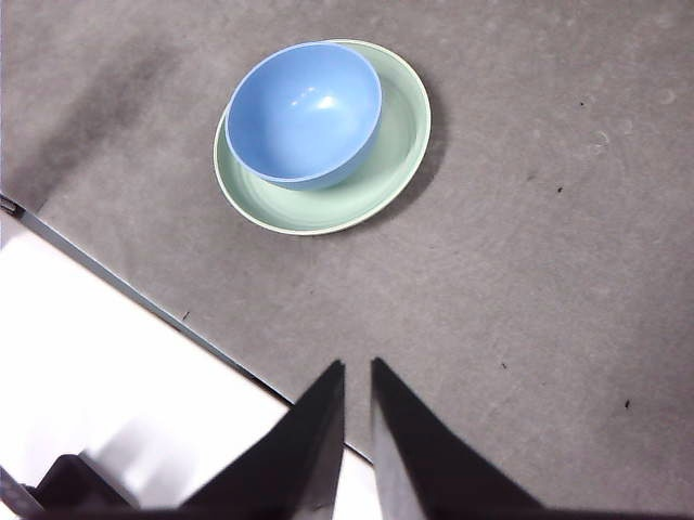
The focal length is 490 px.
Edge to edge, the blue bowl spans 13.1 cm.
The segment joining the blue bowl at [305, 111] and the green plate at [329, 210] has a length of 10.4 cm.
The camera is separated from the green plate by 41.9 cm.
